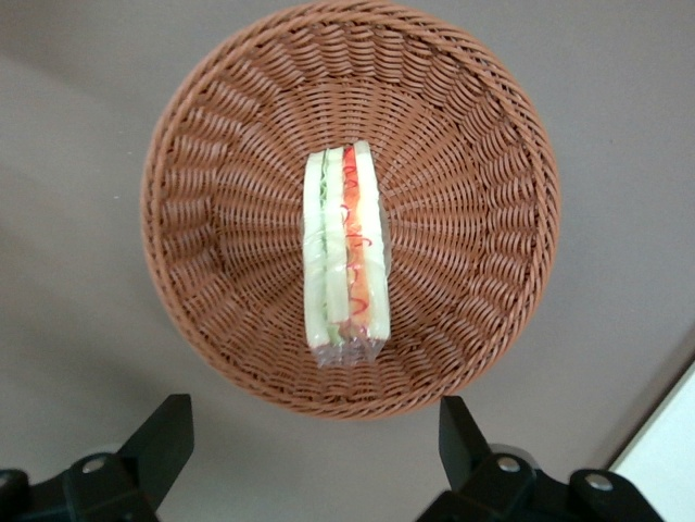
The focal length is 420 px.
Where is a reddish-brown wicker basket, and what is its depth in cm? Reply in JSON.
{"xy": [217, 151], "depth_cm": 32.2}
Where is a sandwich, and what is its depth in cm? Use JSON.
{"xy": [346, 256], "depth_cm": 24.4}
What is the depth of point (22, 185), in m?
0.349
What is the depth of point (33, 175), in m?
0.347
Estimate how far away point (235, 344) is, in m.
0.330
